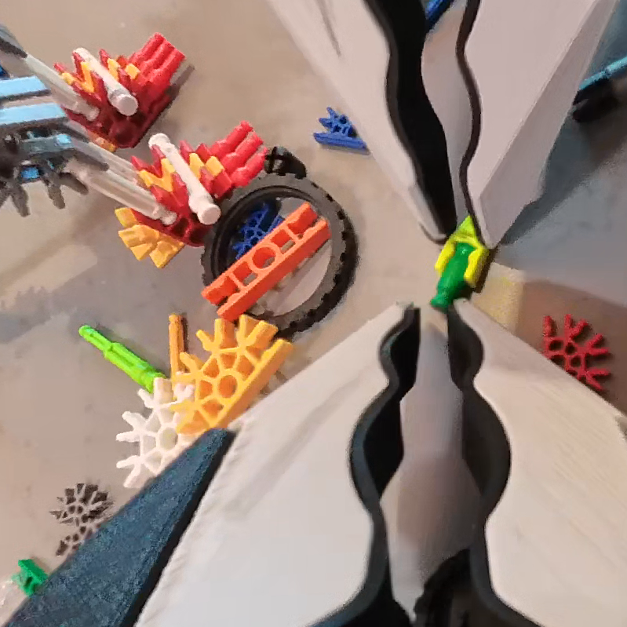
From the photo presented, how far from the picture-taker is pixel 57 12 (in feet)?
0.902

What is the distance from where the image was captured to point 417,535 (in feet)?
0.470

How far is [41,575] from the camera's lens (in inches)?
7.87

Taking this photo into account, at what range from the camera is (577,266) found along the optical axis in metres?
0.141

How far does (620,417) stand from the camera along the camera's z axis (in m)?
0.088

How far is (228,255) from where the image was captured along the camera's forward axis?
0.193 metres

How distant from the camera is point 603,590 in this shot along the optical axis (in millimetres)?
63

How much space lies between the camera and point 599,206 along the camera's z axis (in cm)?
14.2

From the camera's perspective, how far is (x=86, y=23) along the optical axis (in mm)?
264
